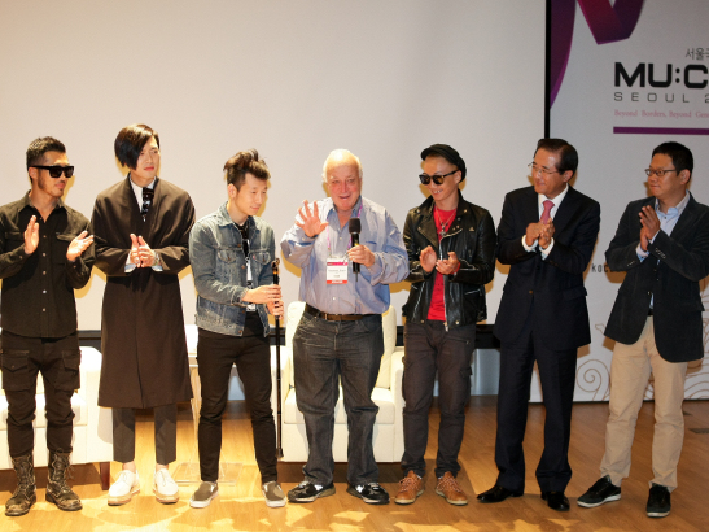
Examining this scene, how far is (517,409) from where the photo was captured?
397cm

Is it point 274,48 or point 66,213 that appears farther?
point 274,48

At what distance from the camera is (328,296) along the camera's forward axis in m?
3.77

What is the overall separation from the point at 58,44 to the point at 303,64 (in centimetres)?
185

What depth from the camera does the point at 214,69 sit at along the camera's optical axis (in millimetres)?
5497

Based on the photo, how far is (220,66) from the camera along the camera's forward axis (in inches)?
217

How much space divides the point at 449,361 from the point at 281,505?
1.21m

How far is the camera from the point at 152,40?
5420 millimetres

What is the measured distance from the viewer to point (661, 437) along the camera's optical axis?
3909mm

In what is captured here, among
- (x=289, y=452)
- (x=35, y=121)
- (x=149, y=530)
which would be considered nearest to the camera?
(x=149, y=530)

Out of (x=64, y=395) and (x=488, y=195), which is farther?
(x=488, y=195)

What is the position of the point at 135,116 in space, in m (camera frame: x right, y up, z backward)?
(-1.69, 1.15, -5.43)

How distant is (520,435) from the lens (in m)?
3.99

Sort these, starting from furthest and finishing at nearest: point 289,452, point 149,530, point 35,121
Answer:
point 35,121
point 289,452
point 149,530

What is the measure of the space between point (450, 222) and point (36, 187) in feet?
7.48

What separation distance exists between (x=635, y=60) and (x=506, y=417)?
152 inches

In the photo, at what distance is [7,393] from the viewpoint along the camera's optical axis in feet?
12.4

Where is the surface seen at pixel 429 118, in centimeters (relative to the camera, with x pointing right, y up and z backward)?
(61, 120, -577)

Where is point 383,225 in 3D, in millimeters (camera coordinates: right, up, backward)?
(156, 223, -3862)

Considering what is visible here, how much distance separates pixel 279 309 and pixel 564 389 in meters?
1.63

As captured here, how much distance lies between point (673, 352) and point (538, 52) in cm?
302

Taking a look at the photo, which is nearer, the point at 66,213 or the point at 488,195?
the point at 66,213

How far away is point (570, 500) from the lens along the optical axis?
4.03 metres
